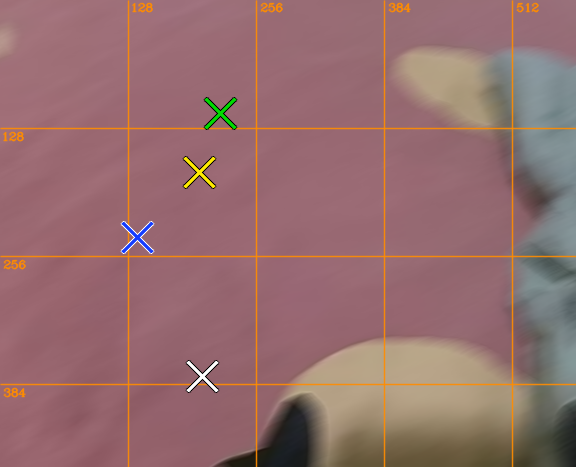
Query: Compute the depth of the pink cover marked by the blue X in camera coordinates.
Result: 0.224 metres
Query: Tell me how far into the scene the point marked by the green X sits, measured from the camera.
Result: 0.289 metres
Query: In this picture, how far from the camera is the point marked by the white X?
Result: 0.184 metres
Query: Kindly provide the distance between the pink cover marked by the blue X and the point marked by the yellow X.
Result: 0.048 metres
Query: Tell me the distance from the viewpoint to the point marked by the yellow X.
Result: 0.256 metres
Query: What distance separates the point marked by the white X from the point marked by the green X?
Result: 0.155 metres
